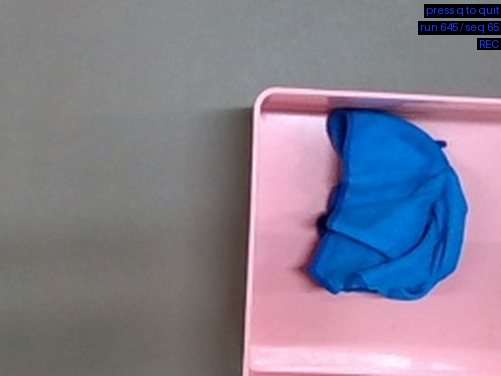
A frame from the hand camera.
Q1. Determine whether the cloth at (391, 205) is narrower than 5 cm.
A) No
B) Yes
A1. A)

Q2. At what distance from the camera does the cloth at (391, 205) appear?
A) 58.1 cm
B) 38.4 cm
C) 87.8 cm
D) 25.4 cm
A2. A)

